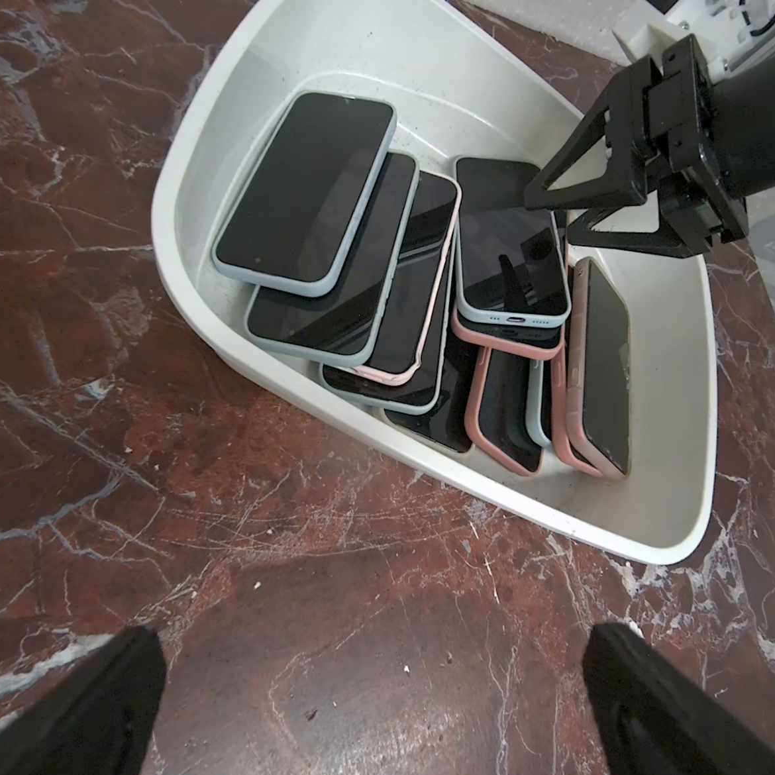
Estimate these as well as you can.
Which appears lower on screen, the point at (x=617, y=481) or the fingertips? the fingertips
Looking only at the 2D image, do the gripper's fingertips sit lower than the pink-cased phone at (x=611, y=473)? yes
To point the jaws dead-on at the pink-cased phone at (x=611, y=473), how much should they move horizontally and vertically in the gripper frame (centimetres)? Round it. right: 17 centimetres, down: 10 centimetres
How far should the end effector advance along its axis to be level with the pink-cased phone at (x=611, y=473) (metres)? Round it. 0.19 metres
